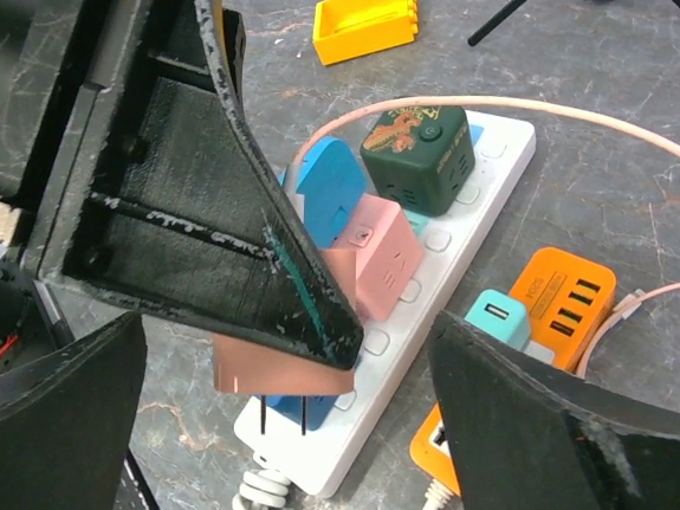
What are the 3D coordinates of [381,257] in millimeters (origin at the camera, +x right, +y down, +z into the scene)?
(24, 2, 313)

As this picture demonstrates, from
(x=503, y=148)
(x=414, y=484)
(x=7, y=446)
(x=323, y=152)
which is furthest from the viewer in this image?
(x=503, y=148)

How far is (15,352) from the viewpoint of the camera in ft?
1.591

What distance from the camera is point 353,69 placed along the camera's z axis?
1.734ft

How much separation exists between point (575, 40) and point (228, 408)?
0.414m

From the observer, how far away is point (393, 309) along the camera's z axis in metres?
0.348

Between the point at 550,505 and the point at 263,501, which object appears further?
the point at 263,501

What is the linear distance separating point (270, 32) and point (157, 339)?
0.390m

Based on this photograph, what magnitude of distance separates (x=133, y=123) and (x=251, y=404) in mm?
266

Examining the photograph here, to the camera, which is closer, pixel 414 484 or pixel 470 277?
pixel 414 484

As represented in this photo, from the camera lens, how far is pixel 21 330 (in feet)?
1.625

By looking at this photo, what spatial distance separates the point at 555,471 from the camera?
82 millimetres

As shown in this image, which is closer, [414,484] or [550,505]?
[550,505]

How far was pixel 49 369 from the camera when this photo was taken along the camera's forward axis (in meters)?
0.092

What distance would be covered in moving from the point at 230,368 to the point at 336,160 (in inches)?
6.84

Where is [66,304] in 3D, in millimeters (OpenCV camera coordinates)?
(-286, 52, 508)

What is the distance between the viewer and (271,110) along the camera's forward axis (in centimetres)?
54.3

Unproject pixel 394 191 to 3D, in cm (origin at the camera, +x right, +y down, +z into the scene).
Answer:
(3.7, -4.5, 36.7)

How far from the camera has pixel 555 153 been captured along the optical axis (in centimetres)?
40.2

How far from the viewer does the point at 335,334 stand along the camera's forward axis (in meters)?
0.136

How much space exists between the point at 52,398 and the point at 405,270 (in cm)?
27.4

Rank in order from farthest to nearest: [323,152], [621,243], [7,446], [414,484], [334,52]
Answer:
1. [334,52]
2. [621,243]
3. [414,484]
4. [323,152]
5. [7,446]

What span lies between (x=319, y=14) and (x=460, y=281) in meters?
0.330
